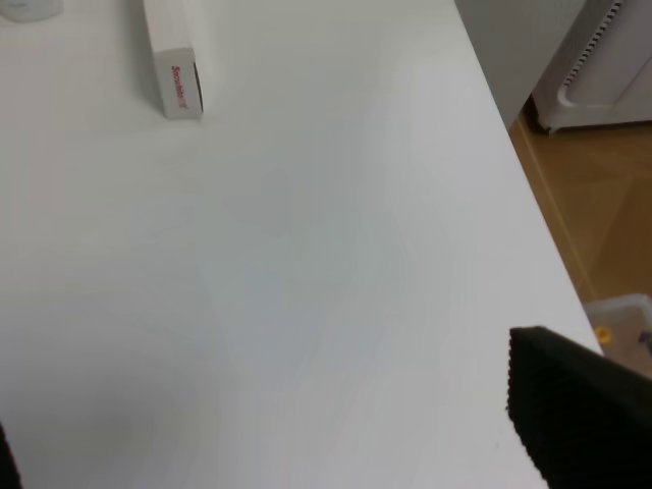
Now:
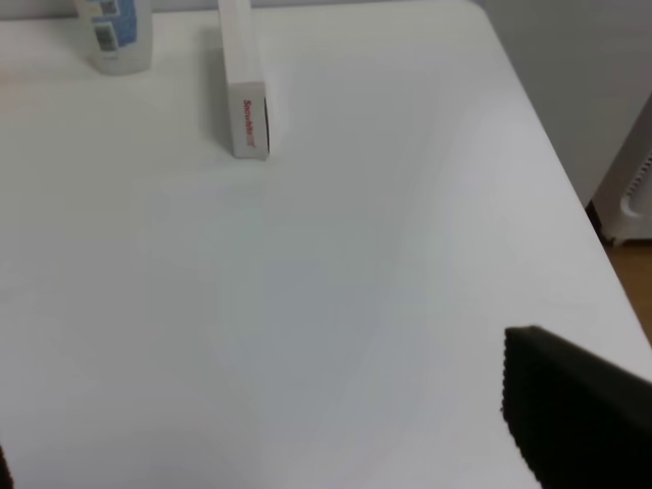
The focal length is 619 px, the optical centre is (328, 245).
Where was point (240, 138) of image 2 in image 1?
[171, 102]
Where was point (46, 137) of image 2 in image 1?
out of view
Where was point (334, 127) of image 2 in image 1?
[269, 81]
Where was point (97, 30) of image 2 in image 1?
out of view
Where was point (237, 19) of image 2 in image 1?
out of view
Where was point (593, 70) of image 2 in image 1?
out of view
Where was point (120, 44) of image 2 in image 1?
out of view
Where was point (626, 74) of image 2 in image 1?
out of view
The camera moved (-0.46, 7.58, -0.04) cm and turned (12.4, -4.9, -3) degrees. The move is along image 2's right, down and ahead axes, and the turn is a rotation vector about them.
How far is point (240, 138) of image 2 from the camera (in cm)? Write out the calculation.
Match in image 1: (171, 102)
Lens distortion: small
With the camera's turn undone = (171, 102) rotated by (-12.4, 4.9, 3) degrees = (234, 233)
Disparity in y = 233 − 138 = 95 px
Pixels from centre = 233 − 245 = -12 px
Depth = (focal length × move down − pixels from centre × move ahead) / disparity = (619 × 7.58 − (-12) × (-0.04)) / 95 = (4692.02 − 0.48) / 95 = 4691.54 / 95 = 49.4 cm
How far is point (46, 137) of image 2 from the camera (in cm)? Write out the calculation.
Match in image 1: out of view, so can't triangulate
Estimated depth ≈ 52.0 cm
